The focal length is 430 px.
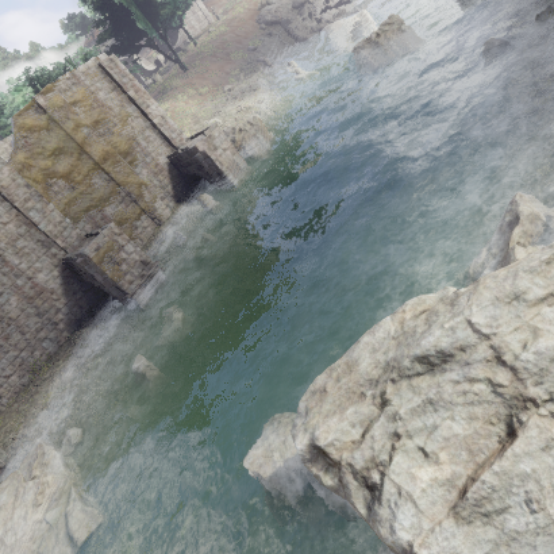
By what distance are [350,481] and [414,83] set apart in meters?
20.4

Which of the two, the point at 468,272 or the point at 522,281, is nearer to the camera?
the point at 522,281

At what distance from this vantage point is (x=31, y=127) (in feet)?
72.6

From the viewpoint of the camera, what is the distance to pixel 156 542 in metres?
13.0

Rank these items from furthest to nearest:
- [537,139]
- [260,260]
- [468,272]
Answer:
1. [260,260]
2. [537,139]
3. [468,272]

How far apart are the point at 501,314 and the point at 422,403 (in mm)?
1886

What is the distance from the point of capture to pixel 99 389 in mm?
19028

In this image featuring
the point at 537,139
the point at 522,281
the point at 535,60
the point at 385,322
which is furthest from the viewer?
the point at 535,60

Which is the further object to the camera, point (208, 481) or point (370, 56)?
point (370, 56)

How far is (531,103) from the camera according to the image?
1317 cm

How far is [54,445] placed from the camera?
697 inches

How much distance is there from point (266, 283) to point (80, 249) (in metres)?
10.5

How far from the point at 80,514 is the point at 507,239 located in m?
14.4

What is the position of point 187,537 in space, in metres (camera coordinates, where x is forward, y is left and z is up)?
(12.50, 2.30, -6.68)

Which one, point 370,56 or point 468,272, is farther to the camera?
point 370,56

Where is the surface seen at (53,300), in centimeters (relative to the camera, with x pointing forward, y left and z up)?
(2250, 1105, -99)

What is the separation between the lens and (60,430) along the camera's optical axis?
18.4m

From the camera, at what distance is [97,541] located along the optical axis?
554 inches

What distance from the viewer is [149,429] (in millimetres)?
16005

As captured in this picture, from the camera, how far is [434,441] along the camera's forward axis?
6.92 m

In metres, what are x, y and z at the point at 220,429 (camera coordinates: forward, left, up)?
(14.29, 1.69, -4.59)

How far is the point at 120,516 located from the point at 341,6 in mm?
52938

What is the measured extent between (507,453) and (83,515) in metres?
12.9
